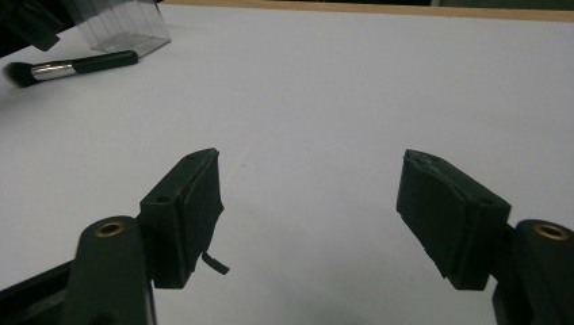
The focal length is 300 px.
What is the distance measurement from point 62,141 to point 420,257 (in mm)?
301

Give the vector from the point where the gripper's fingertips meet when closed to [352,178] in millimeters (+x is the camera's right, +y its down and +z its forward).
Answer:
(33, 4, 74)

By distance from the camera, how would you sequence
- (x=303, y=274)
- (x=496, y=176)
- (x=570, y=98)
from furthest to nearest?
1. (x=570, y=98)
2. (x=496, y=176)
3. (x=303, y=274)

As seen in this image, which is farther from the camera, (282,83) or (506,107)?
(282,83)

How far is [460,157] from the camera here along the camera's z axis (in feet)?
0.604

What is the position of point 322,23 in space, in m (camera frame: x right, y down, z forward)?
(0.046, -0.176, 0.374)

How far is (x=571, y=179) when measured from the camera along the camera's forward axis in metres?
0.161

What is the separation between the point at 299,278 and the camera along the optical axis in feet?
0.479

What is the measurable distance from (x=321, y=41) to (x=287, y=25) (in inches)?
3.06

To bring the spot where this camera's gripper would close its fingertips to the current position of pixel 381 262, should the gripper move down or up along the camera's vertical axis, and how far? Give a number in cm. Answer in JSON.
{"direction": "down", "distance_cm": 4.3}

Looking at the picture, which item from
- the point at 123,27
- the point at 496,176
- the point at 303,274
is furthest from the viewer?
the point at 123,27

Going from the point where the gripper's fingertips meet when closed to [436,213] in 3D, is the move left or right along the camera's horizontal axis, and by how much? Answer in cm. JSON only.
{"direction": "right", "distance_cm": 3.3}

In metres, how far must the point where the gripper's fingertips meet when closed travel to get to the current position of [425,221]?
0.043

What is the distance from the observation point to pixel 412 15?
353 mm

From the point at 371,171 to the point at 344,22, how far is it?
256 mm

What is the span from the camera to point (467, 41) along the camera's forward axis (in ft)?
0.939

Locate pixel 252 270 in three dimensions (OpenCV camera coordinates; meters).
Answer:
(-0.018, 0.056, 0.152)

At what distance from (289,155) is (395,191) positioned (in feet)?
0.248

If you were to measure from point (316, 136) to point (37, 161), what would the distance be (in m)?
0.235

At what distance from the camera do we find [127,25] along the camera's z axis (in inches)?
14.16

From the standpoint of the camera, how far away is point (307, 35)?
1.160 feet

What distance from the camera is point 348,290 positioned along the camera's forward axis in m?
0.138

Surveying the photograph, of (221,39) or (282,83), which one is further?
(221,39)

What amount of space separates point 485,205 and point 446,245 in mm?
16

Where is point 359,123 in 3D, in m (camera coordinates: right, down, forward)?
(0.055, -0.029, 0.223)

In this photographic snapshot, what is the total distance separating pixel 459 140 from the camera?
195 mm

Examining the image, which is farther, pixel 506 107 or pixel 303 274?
pixel 506 107
